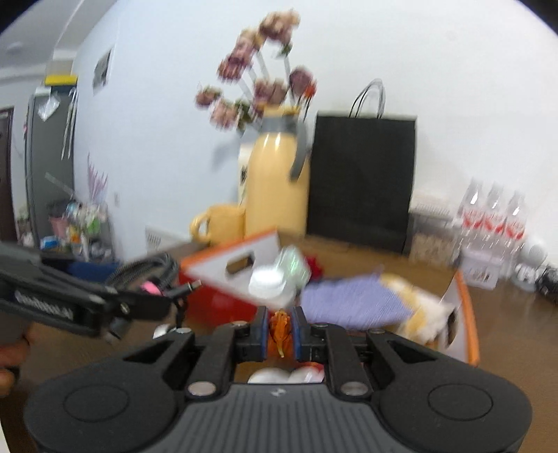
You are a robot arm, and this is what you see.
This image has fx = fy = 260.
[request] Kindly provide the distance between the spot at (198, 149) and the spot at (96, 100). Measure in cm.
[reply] About 141.9 cm, straight-line.
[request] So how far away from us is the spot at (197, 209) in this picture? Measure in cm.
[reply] The spot at (197, 209) sits about 103.1 cm away.
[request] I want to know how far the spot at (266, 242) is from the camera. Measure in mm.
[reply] I'd estimate 453 mm.
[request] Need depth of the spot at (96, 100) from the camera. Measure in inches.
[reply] Approximately 54.5 in.
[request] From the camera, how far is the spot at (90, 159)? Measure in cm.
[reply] Close to 157.9 cm.
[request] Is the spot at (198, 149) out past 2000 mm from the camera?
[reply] No
